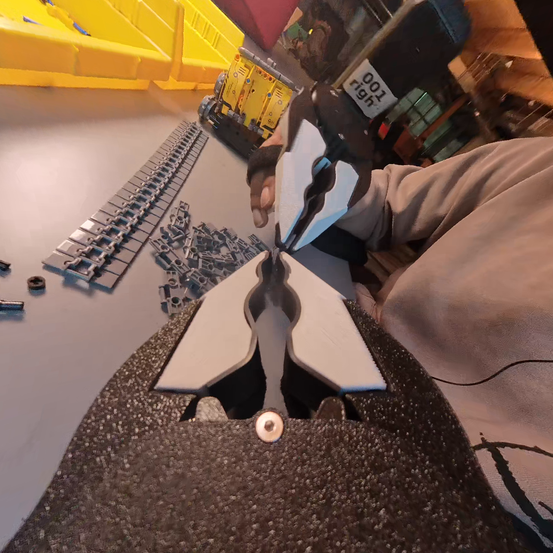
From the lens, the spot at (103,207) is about 19 centimeters away.
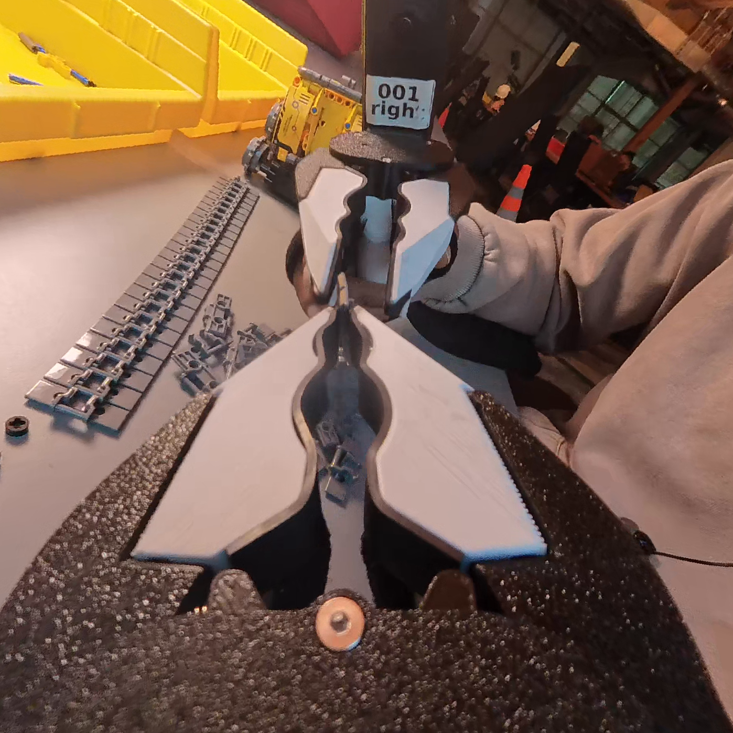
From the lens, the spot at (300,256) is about 24 centimeters away.
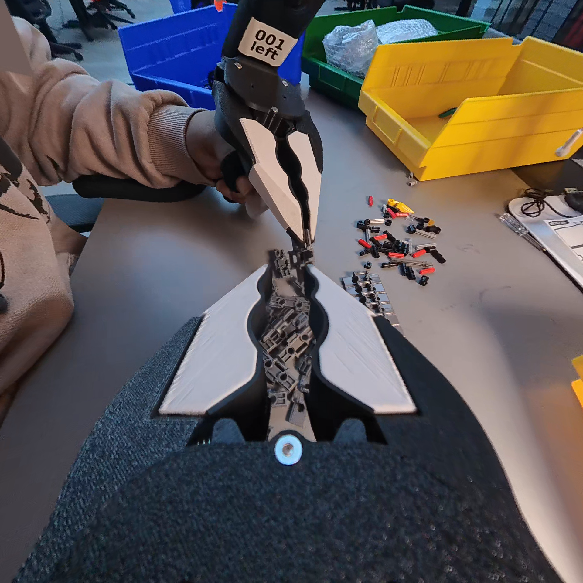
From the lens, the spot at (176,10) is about 312 centimeters away.
